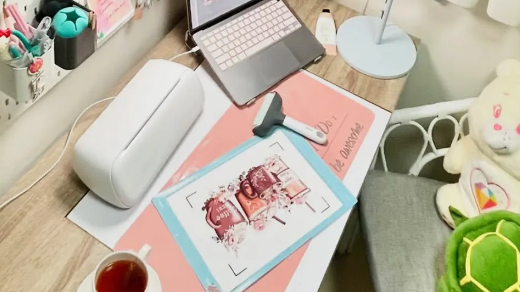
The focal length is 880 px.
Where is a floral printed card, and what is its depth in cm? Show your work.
Location: (250, 210)
Opposite edges: (185, 253), (325, 164)
Size in pixels = sqrt((325 - 185)^2 + (253 - 164)^2) = 166 px
Actual size ≈ 27.6 cm
Depth = focal length * actual size / size in pixels = 880 * 27.6 / 166 = 146.3 cm
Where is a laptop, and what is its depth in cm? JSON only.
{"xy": [244, 18], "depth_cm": 176.6}
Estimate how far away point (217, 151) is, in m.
1.550
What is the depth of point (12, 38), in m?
1.283
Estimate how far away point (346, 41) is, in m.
1.805
